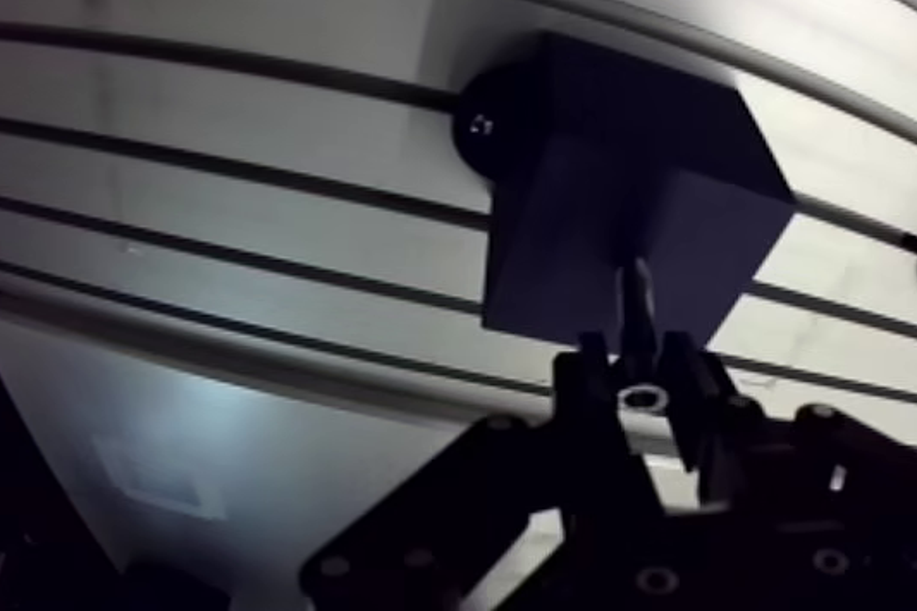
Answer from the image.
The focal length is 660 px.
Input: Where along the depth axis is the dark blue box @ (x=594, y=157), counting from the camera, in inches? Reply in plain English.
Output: Relative to the camera, the dark blue box @ (x=594, y=157) sits at a depth of 6.5 inches.
